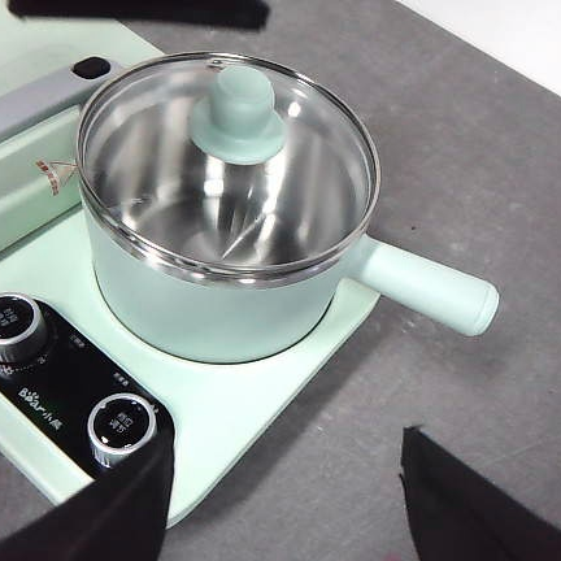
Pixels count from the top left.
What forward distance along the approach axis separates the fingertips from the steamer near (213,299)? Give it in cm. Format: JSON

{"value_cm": 16.2}

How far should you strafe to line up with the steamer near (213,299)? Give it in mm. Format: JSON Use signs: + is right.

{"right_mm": -36}

